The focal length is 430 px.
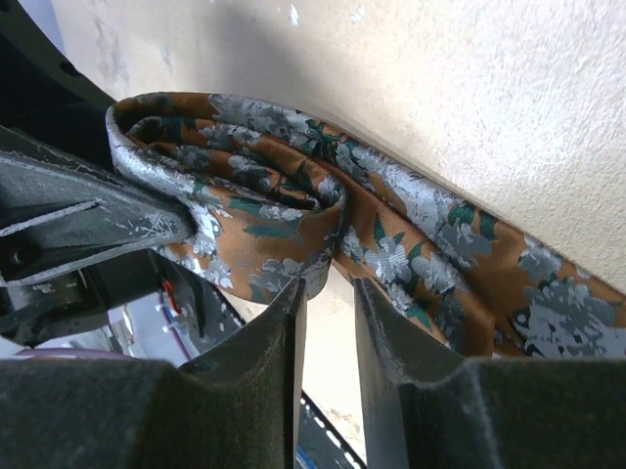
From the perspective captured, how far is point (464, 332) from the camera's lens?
12.9 centimetres

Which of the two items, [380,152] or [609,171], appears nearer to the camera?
[609,171]

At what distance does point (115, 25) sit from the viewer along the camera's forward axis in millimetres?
350

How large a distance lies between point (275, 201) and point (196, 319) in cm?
29.4

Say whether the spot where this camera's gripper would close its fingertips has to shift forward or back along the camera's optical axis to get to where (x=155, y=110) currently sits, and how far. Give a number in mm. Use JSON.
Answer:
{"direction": "forward", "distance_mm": 24}

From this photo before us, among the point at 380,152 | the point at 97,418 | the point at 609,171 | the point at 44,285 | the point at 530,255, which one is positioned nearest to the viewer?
the point at 97,418

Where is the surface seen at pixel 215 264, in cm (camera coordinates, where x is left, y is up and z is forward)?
(3.8, -1.2, 16.8)

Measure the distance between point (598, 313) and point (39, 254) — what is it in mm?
201

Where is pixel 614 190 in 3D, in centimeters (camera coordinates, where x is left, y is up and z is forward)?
(-7.1, 1.0, 9.6)

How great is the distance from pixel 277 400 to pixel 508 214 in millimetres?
85

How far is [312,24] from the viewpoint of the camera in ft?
0.530

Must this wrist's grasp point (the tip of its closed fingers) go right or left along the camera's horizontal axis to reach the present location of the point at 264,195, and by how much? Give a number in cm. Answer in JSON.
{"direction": "left", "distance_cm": 2.4}

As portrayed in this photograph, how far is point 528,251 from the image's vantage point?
0.379 feet

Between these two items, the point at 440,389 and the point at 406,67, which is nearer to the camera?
the point at 440,389

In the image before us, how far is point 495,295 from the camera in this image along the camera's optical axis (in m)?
0.127

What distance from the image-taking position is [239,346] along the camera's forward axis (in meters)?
0.086

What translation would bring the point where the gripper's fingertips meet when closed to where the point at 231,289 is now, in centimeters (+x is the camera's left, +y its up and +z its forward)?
(3.9, -0.5, 2.4)

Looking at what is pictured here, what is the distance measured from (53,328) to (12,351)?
0.044m

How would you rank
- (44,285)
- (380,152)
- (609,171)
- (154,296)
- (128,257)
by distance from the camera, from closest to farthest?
(609,171) → (380,152) → (44,285) → (128,257) → (154,296)

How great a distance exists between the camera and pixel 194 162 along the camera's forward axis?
168mm

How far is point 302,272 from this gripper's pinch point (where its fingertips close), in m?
0.016

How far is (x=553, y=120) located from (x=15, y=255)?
198mm

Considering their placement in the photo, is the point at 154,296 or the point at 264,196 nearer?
the point at 264,196

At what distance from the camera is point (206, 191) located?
148 millimetres

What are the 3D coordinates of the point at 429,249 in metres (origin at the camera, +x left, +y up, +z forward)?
(-0.038, -0.005, 0.138)

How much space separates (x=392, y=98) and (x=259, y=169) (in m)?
0.056

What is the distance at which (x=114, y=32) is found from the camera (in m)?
0.357
